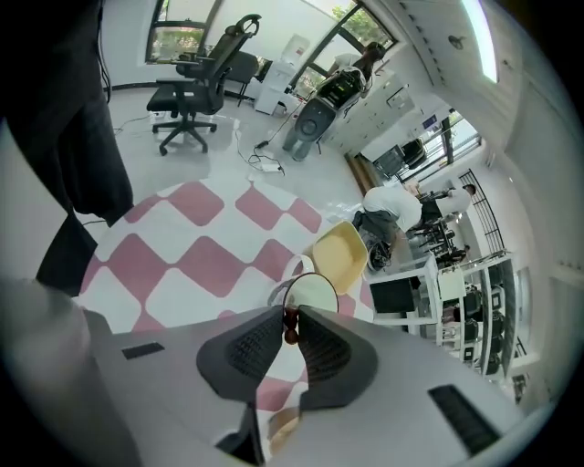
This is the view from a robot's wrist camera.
Is it more than 4 metres from the camera to the spot at pixel (x=397, y=268)? Return JSON.
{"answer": false}
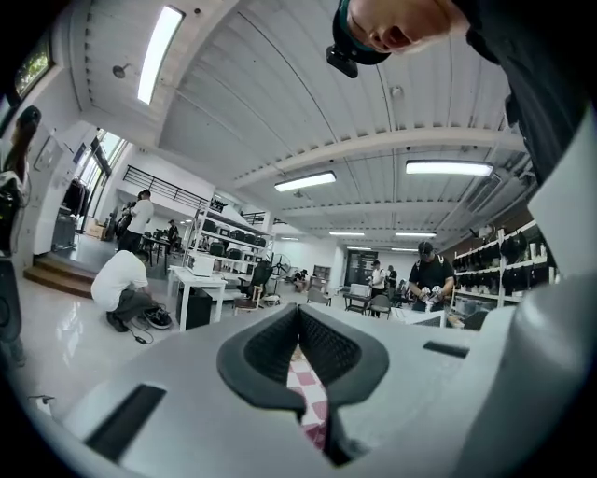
Is it more than 3 metres from the camera to the spot at pixel (x=344, y=217)? Return JSON.
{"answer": true}
